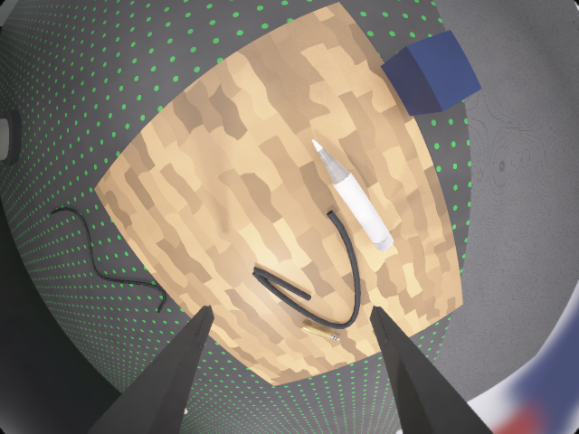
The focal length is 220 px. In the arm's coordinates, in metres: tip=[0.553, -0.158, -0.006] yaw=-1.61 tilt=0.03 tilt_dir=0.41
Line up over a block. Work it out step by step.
Block: pixel (431, 74)
Spot straight below the gripper: (292, 273)
Error right in the image ≈ 0.079 m
Error up in the image ≈ 0.153 m
Image right, in the arm's axes = (cos(yaw), sin(yaw)) = (cos(-1.61), sin(-1.61)) = (-0.039, -0.999)
Image up, in the arm's axes = (-sin(yaw), cos(yaw)) = (0.999, -0.039)
Move = error right × image right + error up × image up = 0.079 × (-0.039, -0.999) + 0.153 × (0.999, -0.039) = (0.150, -0.085) m
Target = tip + move = (0.553, -0.158) + (0.150, -0.085) = (0.703, -0.243) m
Length of the move = √(0.150² + (-0.085)²) = 0.172 m
Lined up before moving (within 0.02 m)? 0.172 ≥ 0.02, so no
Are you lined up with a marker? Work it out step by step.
Marker: pixel (356, 201)
Spot straight below the gripper: (292, 273)
Error right in the image ≈ 0.042 m
Error up in the image ≈ 0.068 m
Image right, in the arm's axes = (cos(yaw), sin(yaw)) = (cos(-1.61), sin(-1.61)) = (-0.039, -0.999)
Image up, in the arm's axes = (-sin(yaw), cos(yaw)) = (0.999, -0.039)
Move = error right × image right + error up × image up = 0.042 × (-0.039, -0.999) + 0.068 × (0.999, -0.039) = (0.066, -0.045) m
Target = tip + move = (0.553, -0.158) + (0.066, -0.045) = (0.619, -0.203) m
Length of the move = √(0.066² + (-0.045)²) = 0.080 m
Lined up (within 0.02 m)? 0.080 ≥ 0.02, so no
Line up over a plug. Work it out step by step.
Plug: pixel (318, 332)
Spot straight below the gripper: (292, 273)
Error right in the image ≈ 0.026 m
Error up in the image ≈ -0.068 m
Image right, in the arm's axes = (cos(yaw), sin(yaw)) = (cos(-1.61), sin(-1.61)) = (-0.039, -0.999)
Image up, in the arm's axes = (-sin(yaw), cos(yaw)) = (0.999, -0.039)
Move = error right × image right + error up × image up = 0.026 × (-0.039, -0.999) + (-0.068) × (0.999, -0.039) = (-0.069, -0.023) m
Target = tip + move = (0.553, -0.158) + (-0.069, -0.023) = (0.484, -0.181) m
Length of the move = √((-0.069)² + (-0.023)²) = 0.073 m
Lined up before moving (within 0.02 m)? 0.073 ≥ 0.02, so no
